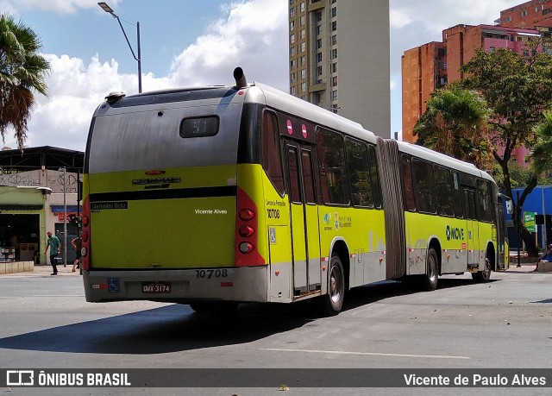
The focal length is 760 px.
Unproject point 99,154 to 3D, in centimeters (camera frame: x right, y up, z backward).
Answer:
(-253, 63, -1092)

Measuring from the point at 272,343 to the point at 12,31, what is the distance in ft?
84.1

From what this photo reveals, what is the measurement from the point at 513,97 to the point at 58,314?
32.4 m

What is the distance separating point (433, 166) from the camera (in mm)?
19781

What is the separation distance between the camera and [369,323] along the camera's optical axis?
477 inches

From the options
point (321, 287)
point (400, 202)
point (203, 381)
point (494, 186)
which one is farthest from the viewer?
point (494, 186)

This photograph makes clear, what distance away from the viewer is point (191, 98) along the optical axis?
10.7m

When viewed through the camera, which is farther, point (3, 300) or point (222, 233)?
point (3, 300)

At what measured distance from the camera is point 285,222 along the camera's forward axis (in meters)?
10.9

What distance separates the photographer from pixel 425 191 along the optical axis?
19.1m

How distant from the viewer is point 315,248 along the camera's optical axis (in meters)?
12.0

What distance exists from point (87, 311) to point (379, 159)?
6692 millimetres

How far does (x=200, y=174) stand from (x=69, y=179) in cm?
3878

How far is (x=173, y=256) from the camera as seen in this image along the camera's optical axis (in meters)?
10.4

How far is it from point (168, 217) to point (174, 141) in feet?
3.44

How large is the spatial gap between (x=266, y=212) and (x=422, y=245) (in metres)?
9.06

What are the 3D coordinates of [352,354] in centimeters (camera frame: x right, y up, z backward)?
(92, -188, -915)

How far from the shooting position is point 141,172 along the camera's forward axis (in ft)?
34.7

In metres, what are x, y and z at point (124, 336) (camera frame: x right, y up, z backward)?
(-2.20, -2.00, -11.05)

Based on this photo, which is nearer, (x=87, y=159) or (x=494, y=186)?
(x=87, y=159)

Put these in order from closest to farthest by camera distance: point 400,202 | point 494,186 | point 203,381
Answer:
point 203,381, point 400,202, point 494,186

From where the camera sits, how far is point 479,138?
4081cm

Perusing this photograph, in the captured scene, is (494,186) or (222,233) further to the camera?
(494,186)
